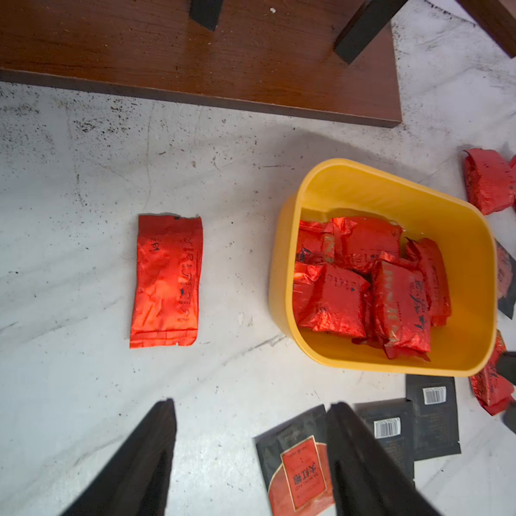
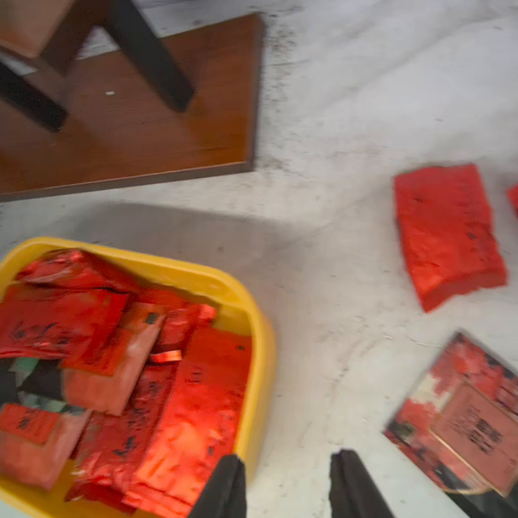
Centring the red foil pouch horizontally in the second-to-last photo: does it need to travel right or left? right
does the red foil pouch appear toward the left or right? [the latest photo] left
